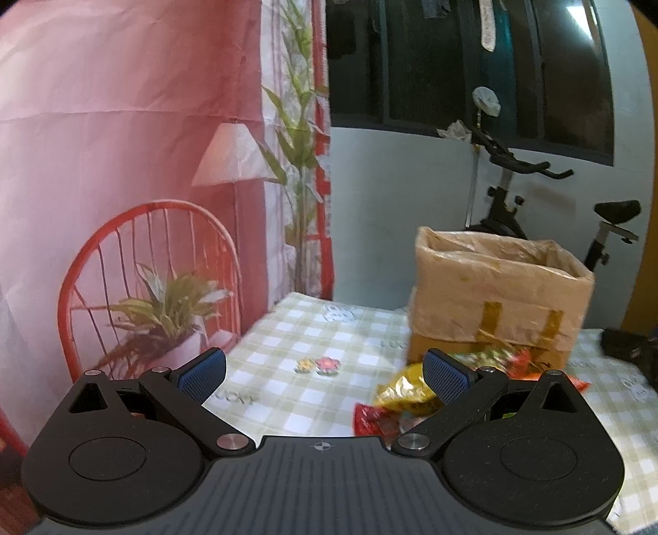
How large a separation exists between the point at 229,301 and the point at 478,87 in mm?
1900

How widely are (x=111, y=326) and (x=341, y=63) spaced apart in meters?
1.541

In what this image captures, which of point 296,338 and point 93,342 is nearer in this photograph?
point 93,342

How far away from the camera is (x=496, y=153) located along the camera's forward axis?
3.887 ft

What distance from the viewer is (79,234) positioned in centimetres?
28.9

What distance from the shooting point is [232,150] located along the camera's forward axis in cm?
53.8

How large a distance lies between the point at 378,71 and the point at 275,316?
140.6cm

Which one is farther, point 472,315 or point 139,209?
point 472,315

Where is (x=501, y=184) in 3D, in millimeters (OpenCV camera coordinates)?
(878, -459, 1279)

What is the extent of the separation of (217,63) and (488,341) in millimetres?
659

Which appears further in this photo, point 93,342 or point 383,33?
point 383,33

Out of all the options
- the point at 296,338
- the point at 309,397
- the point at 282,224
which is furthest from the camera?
the point at 282,224

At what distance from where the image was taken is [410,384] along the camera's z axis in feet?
1.197

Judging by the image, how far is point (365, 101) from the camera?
1.418 metres

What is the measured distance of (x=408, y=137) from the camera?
1404 mm

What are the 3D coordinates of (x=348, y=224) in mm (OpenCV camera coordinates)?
(118, -240, 1392)

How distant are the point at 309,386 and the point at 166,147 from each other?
44.0 cm

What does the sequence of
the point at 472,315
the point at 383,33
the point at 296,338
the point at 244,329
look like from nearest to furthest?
the point at 472,315 → the point at 296,338 → the point at 244,329 → the point at 383,33

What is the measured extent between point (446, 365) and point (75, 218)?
0.404 m

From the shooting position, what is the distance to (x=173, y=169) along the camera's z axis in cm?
41.9

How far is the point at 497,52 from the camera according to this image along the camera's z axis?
4.593 feet

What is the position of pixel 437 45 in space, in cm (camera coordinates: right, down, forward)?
(73.3, -148.3, 145.0)

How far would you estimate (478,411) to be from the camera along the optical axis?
0.068 metres
